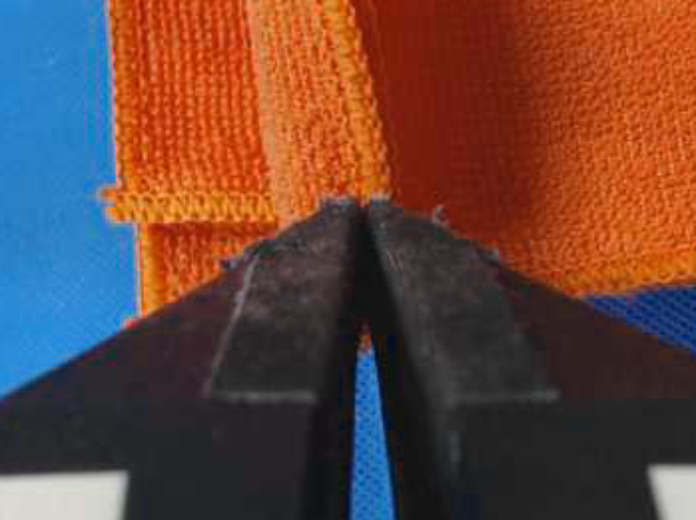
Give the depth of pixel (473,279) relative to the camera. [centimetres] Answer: Approx. 11.8 centimetres
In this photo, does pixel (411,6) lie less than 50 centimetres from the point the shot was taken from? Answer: Yes
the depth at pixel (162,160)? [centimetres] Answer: Approx. 18.7 centimetres
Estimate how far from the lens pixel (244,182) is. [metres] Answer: Approx. 0.186 metres
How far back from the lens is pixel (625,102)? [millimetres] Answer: Approx. 186 millimetres
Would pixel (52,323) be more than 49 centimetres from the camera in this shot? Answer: No
